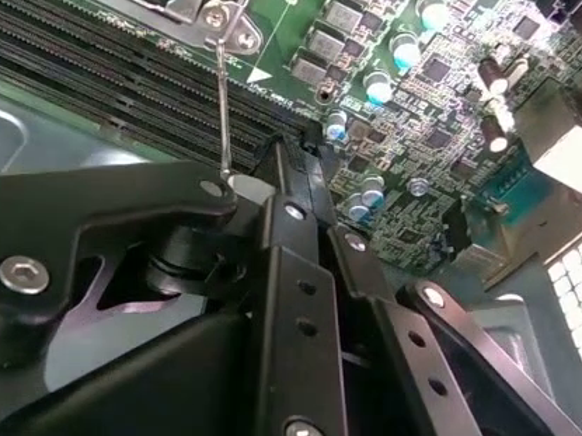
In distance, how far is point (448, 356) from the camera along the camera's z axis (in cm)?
11.5

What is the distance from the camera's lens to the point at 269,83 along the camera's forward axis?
7.51 inches

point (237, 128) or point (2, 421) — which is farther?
point (237, 128)

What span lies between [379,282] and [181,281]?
1.63 inches

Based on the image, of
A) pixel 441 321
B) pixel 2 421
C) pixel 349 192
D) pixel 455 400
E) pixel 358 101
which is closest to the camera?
pixel 2 421

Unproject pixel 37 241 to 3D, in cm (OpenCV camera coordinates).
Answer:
(-3.6, 0.3, 7.7)

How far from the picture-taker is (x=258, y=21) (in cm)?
17.6

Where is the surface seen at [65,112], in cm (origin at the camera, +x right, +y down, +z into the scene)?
(-8.4, -3.9, 20.1)

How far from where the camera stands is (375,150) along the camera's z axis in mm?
207

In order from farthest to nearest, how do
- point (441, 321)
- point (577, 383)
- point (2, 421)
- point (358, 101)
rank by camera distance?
1. point (358, 101)
2. point (577, 383)
3. point (441, 321)
4. point (2, 421)

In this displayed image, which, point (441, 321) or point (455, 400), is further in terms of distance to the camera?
point (441, 321)

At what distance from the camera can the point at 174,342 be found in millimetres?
80

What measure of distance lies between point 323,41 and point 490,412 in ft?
0.38

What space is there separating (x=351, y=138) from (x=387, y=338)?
0.382 ft

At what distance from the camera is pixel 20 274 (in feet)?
0.23

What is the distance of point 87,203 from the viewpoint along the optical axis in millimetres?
90

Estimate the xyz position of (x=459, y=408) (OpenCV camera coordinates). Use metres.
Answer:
(0.025, 0.029, 0.086)

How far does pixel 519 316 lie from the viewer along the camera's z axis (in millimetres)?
185

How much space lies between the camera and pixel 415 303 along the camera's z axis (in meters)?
0.12

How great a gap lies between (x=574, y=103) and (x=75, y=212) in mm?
153

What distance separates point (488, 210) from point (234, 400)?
0.557 feet

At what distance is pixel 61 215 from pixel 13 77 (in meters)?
0.13

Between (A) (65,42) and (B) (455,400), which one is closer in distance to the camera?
(B) (455,400)
